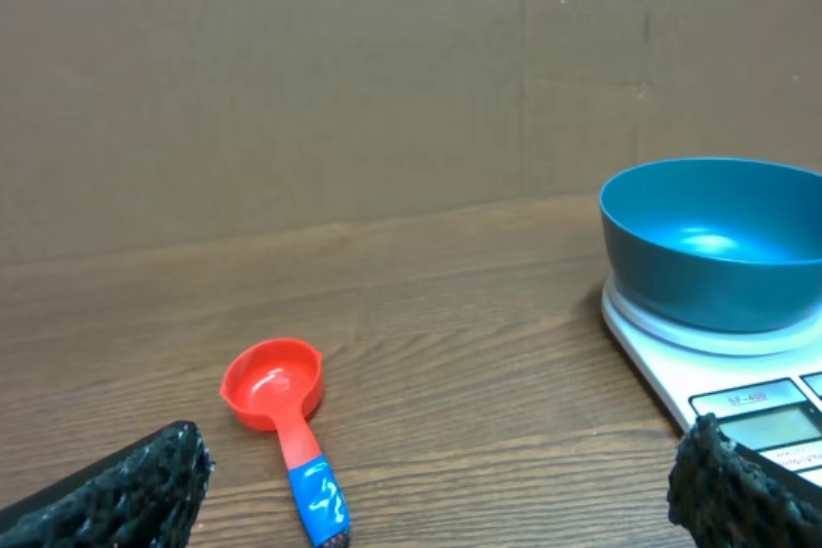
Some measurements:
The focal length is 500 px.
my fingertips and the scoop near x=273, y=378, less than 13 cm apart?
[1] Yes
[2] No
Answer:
2
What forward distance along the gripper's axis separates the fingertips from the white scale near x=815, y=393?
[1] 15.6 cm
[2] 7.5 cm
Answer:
1
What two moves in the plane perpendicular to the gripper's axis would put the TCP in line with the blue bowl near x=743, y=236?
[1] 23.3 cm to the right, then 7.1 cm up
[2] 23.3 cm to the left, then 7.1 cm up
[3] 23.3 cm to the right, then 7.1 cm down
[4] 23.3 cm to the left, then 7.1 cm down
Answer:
3
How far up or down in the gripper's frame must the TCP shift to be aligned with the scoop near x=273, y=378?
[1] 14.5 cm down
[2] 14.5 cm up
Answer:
1
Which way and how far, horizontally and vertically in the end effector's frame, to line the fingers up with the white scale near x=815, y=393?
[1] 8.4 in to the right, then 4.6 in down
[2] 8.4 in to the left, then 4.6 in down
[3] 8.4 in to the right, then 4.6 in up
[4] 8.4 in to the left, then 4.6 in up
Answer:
1
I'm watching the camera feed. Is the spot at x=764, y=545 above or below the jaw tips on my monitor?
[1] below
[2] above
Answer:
1
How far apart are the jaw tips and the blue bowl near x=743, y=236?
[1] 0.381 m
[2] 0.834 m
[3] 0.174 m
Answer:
1
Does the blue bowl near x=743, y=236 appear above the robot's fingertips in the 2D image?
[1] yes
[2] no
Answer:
1
